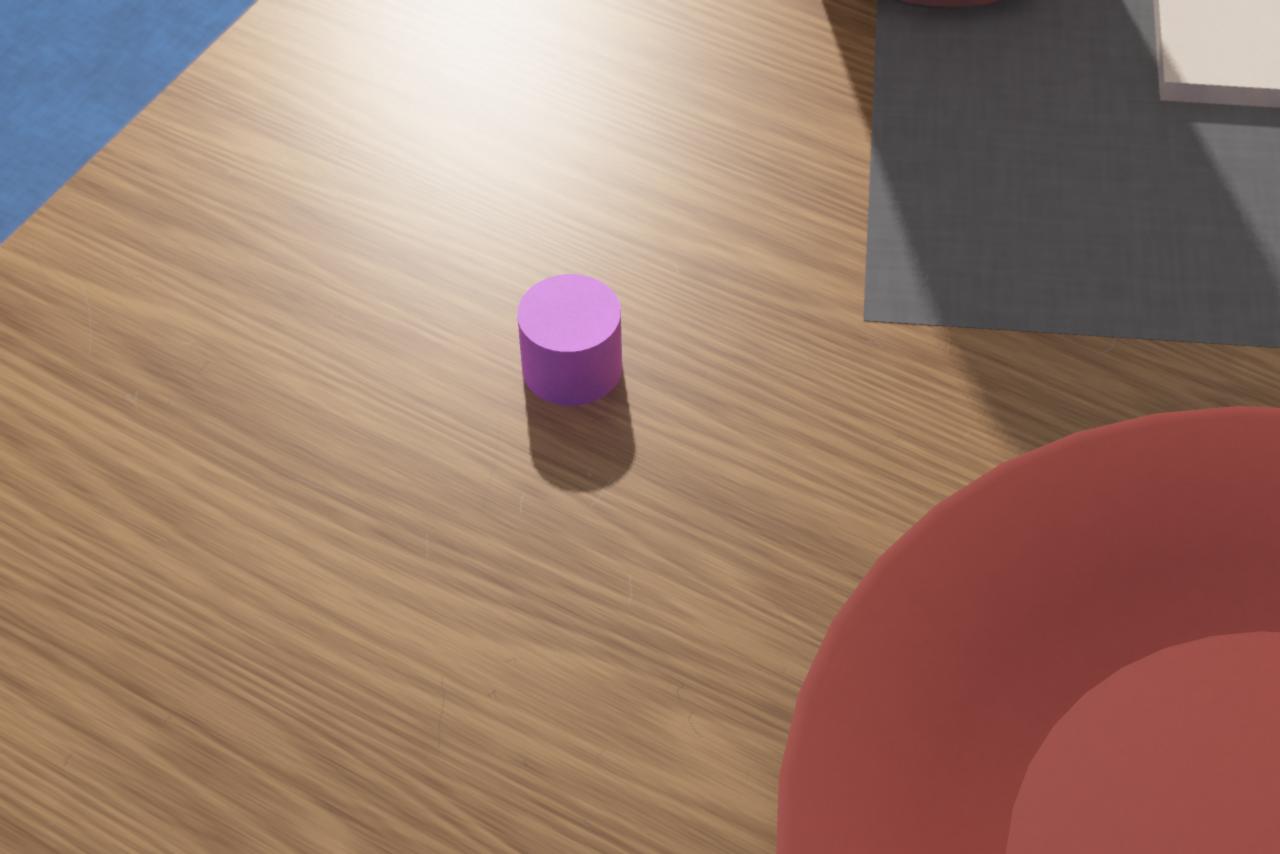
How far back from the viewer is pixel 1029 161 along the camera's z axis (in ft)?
1.843

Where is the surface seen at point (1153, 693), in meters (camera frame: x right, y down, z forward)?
(0.110, 0.057, 0.456)

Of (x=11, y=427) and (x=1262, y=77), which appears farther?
(x=1262, y=77)

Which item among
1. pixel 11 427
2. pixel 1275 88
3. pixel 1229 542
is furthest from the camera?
pixel 1275 88

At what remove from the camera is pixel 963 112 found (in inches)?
22.59

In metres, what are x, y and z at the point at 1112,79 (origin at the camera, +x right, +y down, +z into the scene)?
(0.129, -0.095, 0.581)

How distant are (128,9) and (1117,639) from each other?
1361mm

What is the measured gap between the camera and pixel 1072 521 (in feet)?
1.537

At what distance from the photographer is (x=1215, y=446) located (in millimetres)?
476

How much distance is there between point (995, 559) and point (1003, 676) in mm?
26

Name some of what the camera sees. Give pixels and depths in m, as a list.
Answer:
- cylinder [570,339]: 0.499 m

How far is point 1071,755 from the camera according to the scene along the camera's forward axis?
0.447m

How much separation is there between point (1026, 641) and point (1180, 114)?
7.25 inches

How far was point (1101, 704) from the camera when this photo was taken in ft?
1.492

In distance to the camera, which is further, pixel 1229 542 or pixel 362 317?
pixel 362 317

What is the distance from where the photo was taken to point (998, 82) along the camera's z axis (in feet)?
1.906

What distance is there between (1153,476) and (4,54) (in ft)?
4.414

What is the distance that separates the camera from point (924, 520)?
46.1 centimetres
